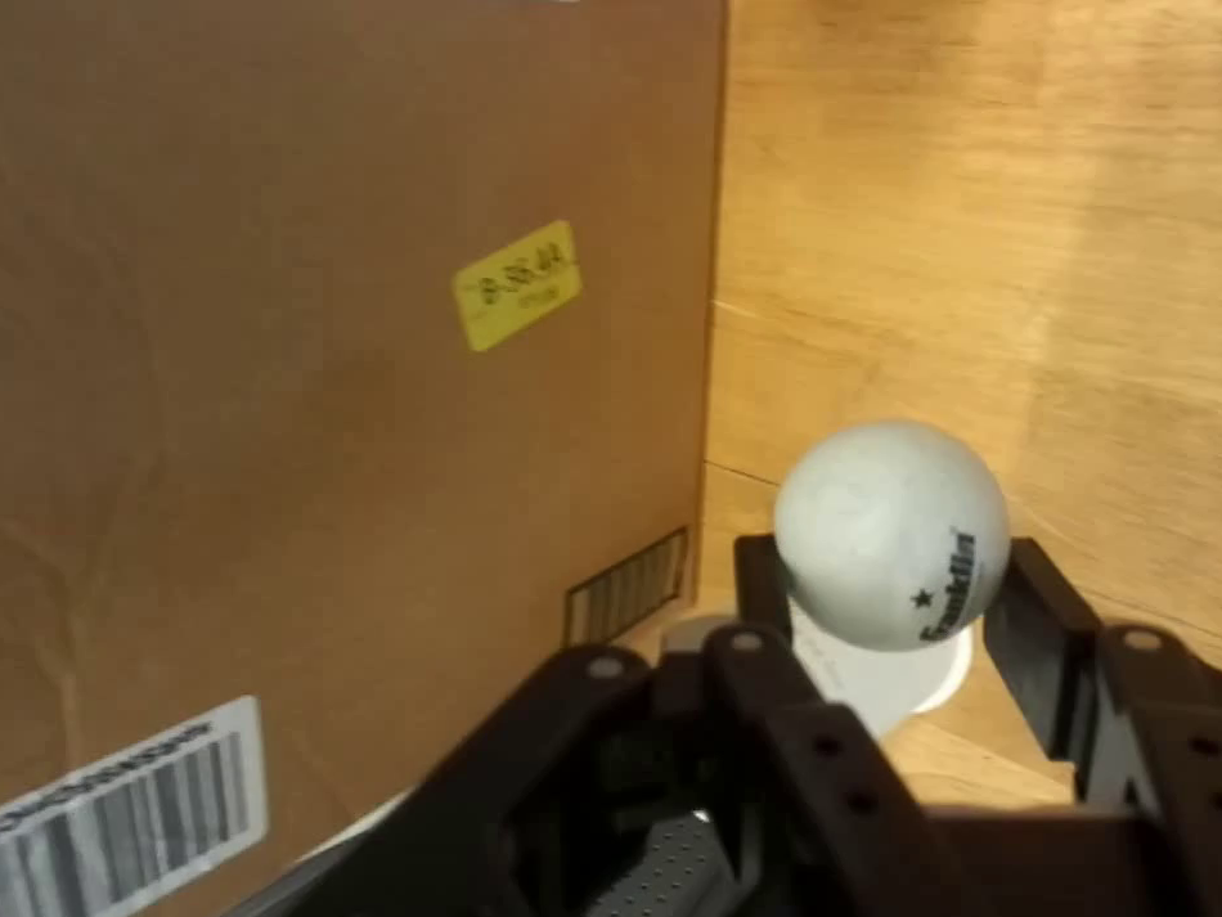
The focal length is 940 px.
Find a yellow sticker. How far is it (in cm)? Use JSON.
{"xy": [520, 286], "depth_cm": 28.7}
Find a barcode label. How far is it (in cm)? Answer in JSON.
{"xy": [85, 825], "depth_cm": 22.6}
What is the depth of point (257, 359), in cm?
22.4
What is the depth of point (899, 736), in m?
0.389
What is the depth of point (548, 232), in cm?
29.1
